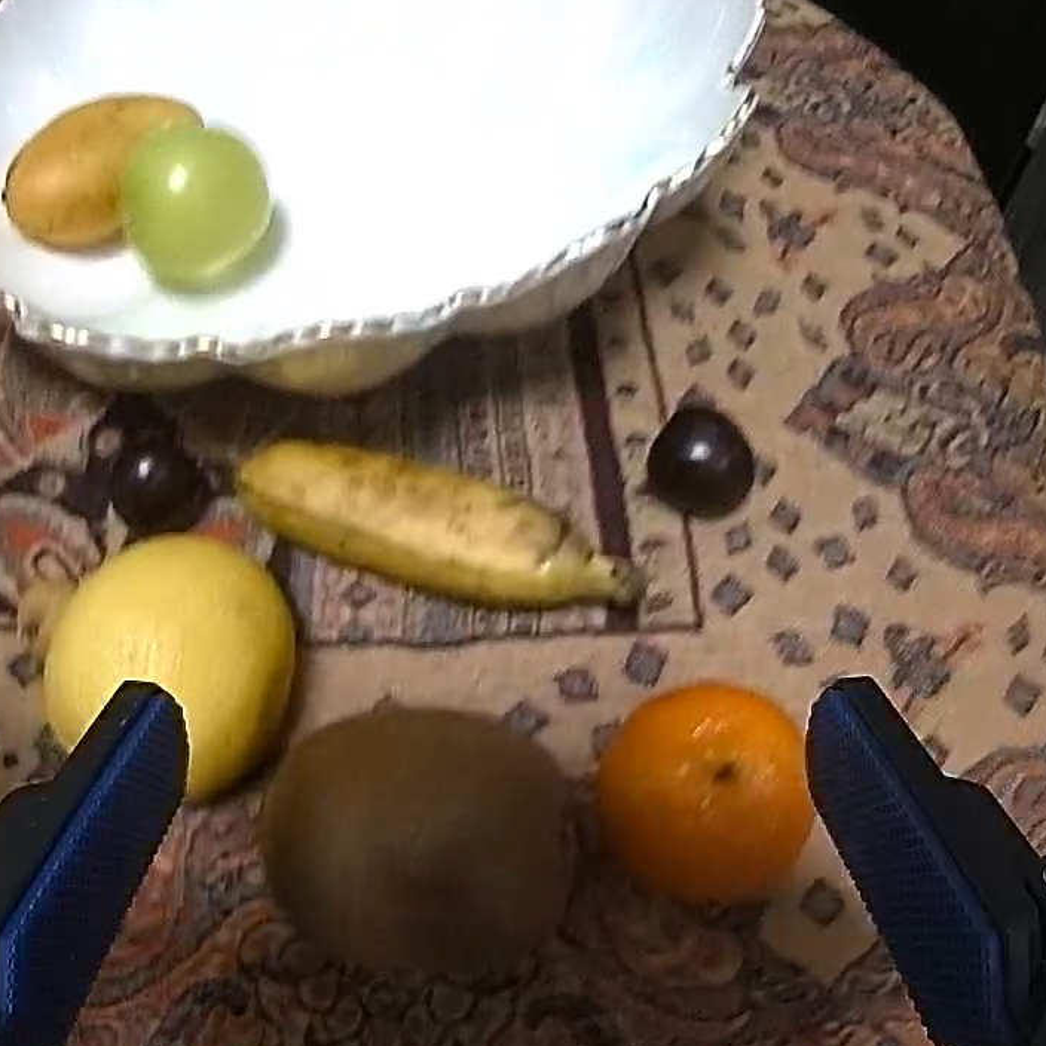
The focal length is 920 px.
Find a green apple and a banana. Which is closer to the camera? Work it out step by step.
Green apple: at (196, 204), depth ≈ 24.1 cm
Banana: at (424, 523), depth ≈ 21.1 cm
Compare the depths: 21.1 < 24.1
Closer to the camera: banana
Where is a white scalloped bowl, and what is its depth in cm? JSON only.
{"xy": [483, 70], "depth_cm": 32.3}
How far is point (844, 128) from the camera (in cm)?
32.1
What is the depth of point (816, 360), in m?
0.264
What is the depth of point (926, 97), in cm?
33.9
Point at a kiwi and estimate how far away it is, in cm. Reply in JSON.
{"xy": [424, 835], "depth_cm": 15.6}
